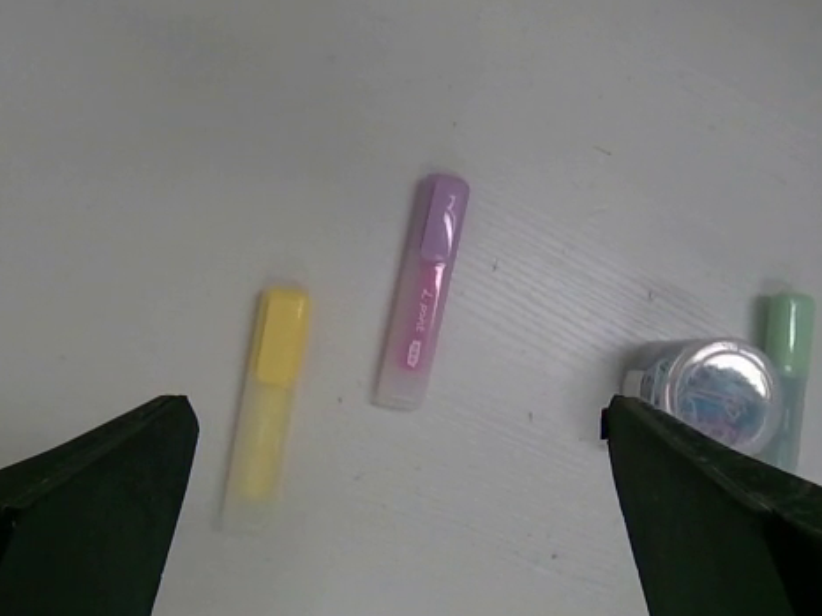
**Question:** As the camera sees it, on which side, right or left, is the yellow highlighter seen at (286, 306) free to be touched without a sideways swipe also catching the purple highlighter seen at (443, 193)?
**Answer:** left

**Question:** Shifting the green highlighter seen at (792, 311) which way, right or left in the camera view, would widen the horizontal gap between it and the purple highlighter seen at (443, 193)?
**Answer:** right

**Question:** Scanning the image like a line of Arabic text, which would you come to first, the yellow highlighter seen at (286, 306) or the green highlighter seen at (792, 311)?
**Answer:** the green highlighter

**Question:** If the photo were a map with north at the top, would the purple highlighter seen at (443, 193) be north of the yellow highlighter seen at (286, 306)?
**Answer:** yes

